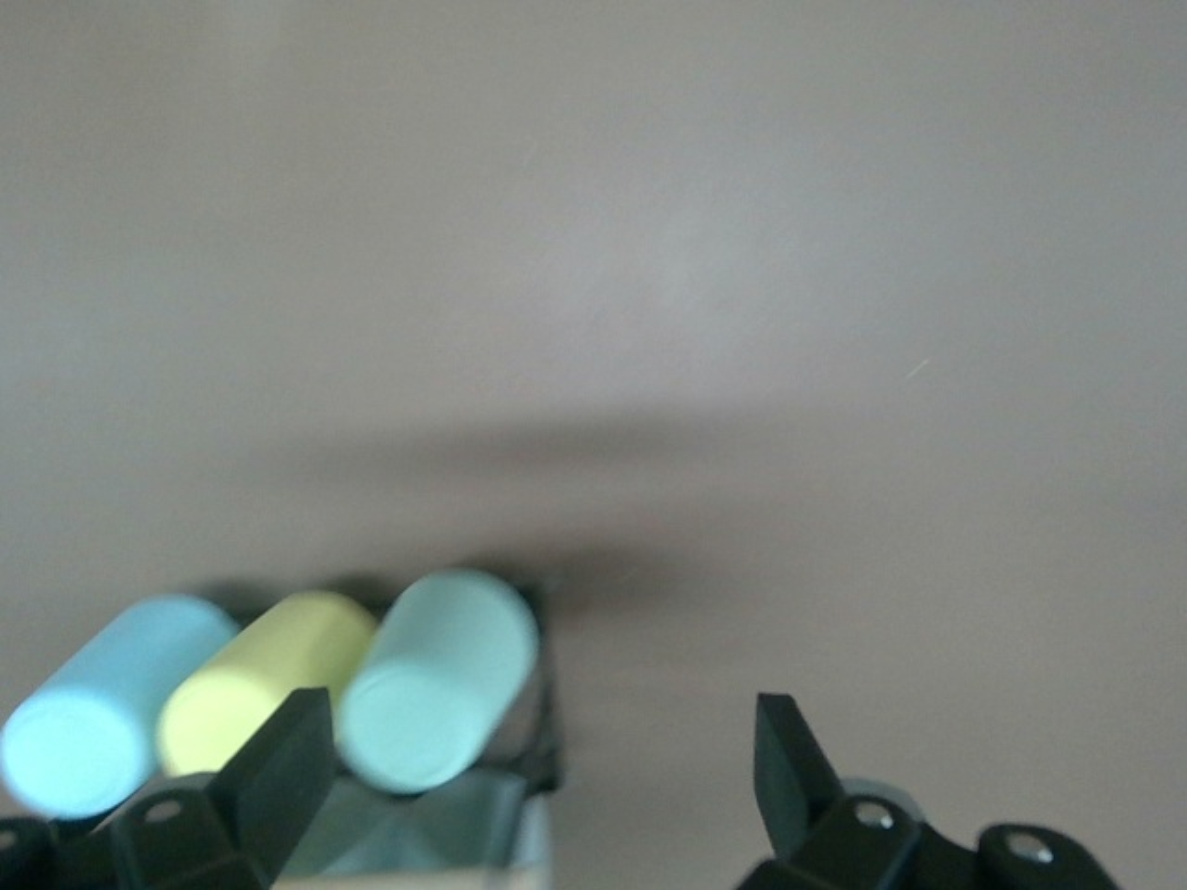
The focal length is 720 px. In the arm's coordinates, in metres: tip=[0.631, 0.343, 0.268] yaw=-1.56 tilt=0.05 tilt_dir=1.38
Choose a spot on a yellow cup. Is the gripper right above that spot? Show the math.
Yellow cup: pixel (310, 640)
Going straight down, the gripper lands at: (597, 499)
Error right in the image ≈ -0.125 m
Error up in the image ≈ -0.043 m
Image right, in the arm's axes = (cos(yaw), sin(yaw)) = (cos(-1.56), sin(-1.56)) = (0.011, -1.000)
Image up, in the arm's axes = (-sin(yaw), cos(yaw)) = (1.000, 0.011)
Move = error right * image right + error up * image up = -0.125 * (0.011, -1.000) + (-0.043) * (1.000, 0.011) = (-0.044, 0.125) m
Goal = tip + move = (0.631, 0.343) + (-0.044, 0.125) = (0.587, 0.468) m
Distance to move = sqrt((-0.044)^2 + 0.125^2) = 0.133 m
Lined up (within 0.02 m)? 0.133 >= 0.02, so no
